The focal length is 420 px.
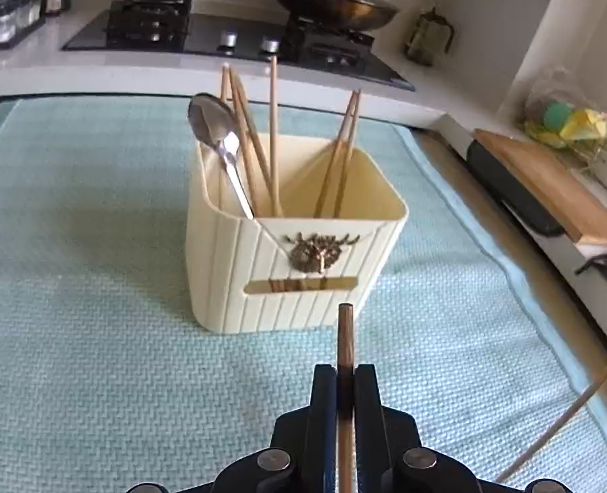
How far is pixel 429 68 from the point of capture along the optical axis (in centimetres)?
117.9

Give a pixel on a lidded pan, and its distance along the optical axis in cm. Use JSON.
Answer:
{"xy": [334, 1], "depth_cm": 78.2}

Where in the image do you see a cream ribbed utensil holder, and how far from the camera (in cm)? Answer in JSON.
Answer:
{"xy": [290, 256], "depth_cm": 30.3}

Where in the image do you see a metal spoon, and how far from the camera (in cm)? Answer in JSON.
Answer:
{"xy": [216, 142], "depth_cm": 34.5}

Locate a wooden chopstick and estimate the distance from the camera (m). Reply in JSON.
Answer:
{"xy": [346, 337], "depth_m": 0.130}

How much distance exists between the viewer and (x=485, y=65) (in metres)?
0.99

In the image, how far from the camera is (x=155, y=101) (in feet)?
2.12

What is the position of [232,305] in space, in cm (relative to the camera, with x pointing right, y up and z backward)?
(-5.6, -4.6, -32.4)

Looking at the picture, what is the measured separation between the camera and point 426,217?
586 mm

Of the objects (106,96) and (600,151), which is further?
(600,151)

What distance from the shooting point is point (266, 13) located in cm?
111.8

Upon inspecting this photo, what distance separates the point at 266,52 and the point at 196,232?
62.6 cm

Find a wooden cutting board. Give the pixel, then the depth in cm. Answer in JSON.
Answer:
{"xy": [553, 189], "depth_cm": 60.9}

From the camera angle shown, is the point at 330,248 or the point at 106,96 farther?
the point at 106,96

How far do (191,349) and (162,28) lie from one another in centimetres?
76.0

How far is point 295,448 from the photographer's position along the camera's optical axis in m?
0.08

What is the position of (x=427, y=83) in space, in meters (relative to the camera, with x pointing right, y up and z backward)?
(0.310, 0.425, -0.983)

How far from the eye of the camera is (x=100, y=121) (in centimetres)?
56.8

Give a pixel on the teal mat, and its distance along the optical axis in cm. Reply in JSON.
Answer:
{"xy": [7, 364], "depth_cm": 26.5}

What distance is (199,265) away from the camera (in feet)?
1.04

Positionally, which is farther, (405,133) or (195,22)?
(195,22)

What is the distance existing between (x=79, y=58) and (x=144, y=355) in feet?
1.93

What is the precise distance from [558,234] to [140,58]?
753 mm
